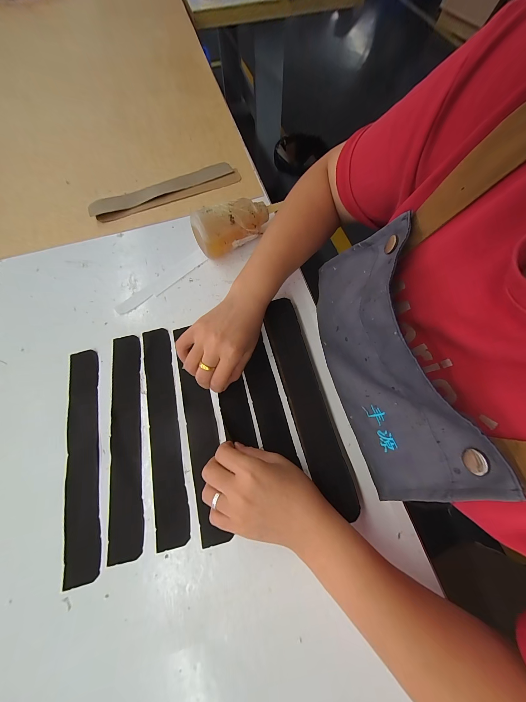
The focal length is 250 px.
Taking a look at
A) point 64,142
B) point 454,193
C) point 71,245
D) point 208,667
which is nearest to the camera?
point 454,193

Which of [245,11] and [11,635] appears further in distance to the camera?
[245,11]

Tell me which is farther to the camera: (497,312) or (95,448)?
(95,448)

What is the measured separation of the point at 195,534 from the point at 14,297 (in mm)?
420

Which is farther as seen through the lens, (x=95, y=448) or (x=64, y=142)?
(x=64, y=142)

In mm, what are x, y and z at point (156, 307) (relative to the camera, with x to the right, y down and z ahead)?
(-158, -65, 370)

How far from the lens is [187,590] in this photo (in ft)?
0.83

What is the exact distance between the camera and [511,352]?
0.472ft

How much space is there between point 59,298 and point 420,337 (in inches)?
18.33

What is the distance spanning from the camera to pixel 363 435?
0.783 feet

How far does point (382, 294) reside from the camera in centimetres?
17.5

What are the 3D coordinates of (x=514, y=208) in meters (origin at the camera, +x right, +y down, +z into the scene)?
(0.148, -0.083, 0.148)

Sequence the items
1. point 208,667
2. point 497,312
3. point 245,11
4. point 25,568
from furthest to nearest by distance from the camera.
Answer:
point 245,11 → point 25,568 → point 208,667 → point 497,312

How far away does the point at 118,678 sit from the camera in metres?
0.23

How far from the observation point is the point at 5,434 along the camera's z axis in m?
0.31

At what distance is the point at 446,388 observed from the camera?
0.567 ft

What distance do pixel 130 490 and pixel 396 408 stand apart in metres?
0.29

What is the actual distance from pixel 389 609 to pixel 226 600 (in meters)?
0.16

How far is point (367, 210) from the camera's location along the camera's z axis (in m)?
0.28

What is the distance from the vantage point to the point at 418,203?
19.4cm

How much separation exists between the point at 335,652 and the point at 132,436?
0.975 feet

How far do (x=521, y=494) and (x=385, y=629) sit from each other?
14.3cm

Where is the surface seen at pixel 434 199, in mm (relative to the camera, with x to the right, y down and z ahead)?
(126, -111, 184)
